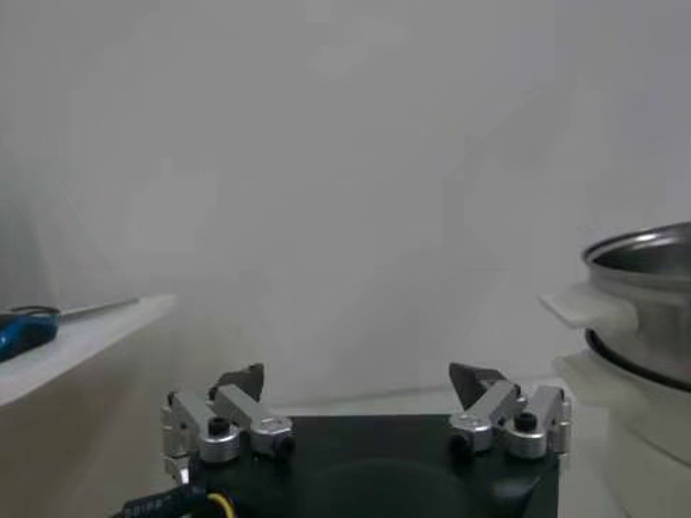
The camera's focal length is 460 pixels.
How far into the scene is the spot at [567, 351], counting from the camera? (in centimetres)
~66.7cm
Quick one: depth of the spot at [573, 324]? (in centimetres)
~32.8cm
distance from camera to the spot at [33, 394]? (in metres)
~0.763m
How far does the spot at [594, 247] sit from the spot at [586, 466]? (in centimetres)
~21.9cm
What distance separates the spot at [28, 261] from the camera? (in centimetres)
~73.2cm
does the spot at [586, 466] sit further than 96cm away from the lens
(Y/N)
N
